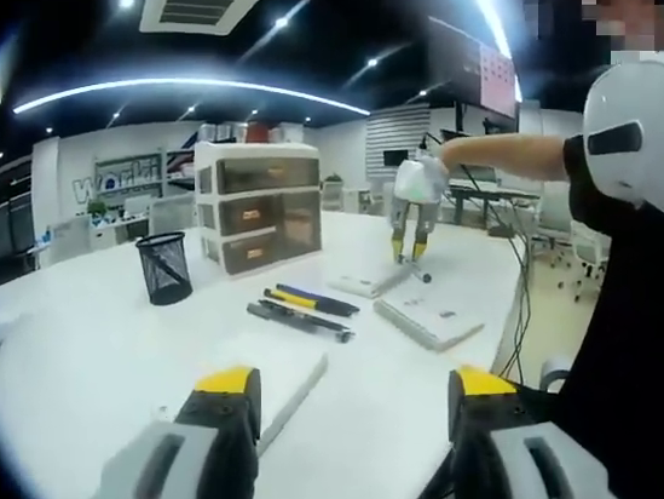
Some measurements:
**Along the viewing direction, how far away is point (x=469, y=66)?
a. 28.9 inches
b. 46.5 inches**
a.

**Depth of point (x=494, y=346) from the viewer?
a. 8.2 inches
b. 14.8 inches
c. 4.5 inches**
a.

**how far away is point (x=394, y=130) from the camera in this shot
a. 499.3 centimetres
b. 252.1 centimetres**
a.

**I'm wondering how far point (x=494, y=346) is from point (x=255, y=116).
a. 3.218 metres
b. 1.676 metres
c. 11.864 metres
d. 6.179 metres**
d.

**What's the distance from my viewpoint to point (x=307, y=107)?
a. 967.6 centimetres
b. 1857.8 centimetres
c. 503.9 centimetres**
c.

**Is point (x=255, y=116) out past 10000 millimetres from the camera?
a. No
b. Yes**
a.

